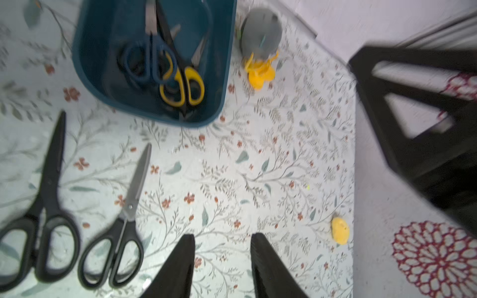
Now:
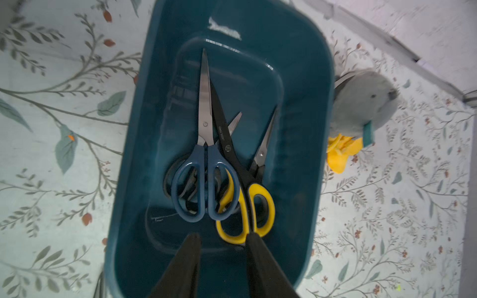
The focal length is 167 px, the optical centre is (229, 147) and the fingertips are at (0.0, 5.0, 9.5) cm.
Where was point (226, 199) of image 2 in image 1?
[167, 75]
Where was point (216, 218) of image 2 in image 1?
[159, 82]
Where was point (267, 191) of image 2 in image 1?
[199, 76]
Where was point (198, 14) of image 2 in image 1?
out of view
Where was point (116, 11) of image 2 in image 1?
out of view
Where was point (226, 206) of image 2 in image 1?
[167, 79]
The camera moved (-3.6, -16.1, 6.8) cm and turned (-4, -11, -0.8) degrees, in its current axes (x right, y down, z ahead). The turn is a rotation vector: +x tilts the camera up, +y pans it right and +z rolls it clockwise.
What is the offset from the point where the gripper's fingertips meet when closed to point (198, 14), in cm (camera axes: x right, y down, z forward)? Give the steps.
Match in image 1: out of view, so can't triangulate
Depth by eye ≈ 16.4 cm
Right of the camera ≈ -3.0 cm
Down from the camera ≈ -12.2 cm
Offset = (right, down, depth) - fingertips = (-3.0, -12.2, 16.4) - (0.0, 5.0, 9.5) = (-3.0, -17.2, 6.9) cm
If I closed now, would that point be between the fingertips? no
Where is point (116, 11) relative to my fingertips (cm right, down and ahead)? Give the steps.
Match in image 1: out of view, so can't triangulate
Depth by eye ≈ 15.8 cm
Right of the camera ≈ -10.7 cm
Down from the camera ≈ -12.1 cm
Offset = (right, down, depth) - fingertips = (-10.7, -12.1, 15.8) - (0.0, 5.0, 9.5) = (-10.7, -17.1, 6.3) cm
If I closed now, would that point be between the fingertips? no
